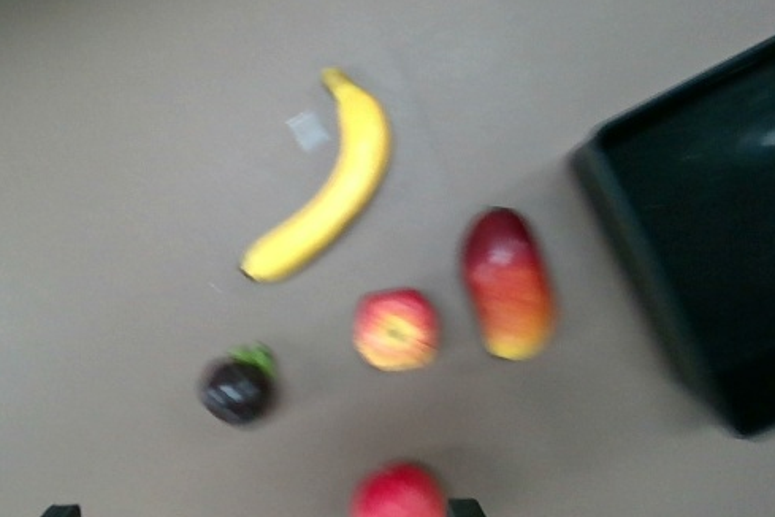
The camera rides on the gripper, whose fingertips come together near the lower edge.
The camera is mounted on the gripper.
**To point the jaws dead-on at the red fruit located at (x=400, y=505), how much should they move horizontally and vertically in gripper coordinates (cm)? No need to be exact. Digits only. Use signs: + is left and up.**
[-8, -14]

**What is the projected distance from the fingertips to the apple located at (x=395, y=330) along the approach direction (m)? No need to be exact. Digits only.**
0.32

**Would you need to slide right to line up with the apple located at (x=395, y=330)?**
yes

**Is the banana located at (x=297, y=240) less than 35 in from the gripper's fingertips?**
yes

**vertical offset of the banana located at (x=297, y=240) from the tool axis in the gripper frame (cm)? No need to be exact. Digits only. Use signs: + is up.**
7

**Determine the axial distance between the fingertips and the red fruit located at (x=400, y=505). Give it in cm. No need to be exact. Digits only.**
31

